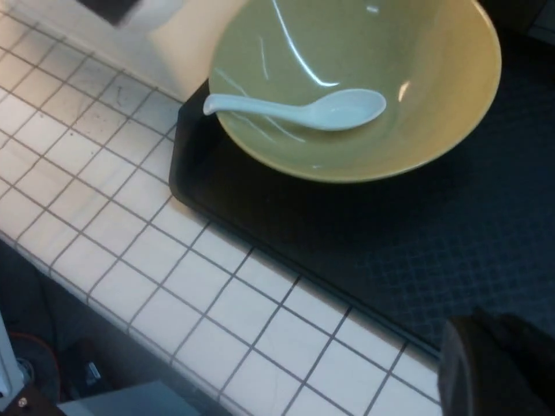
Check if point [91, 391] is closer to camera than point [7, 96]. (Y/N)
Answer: N.
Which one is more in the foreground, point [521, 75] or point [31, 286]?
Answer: Point [521, 75].
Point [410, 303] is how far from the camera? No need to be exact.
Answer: 39 centimetres.
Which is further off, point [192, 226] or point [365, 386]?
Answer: Point [192, 226].
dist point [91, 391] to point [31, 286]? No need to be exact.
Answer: 30 centimetres.
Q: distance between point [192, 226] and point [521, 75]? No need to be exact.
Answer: 31 centimetres.
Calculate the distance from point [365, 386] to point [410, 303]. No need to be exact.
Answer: 7 centimetres.
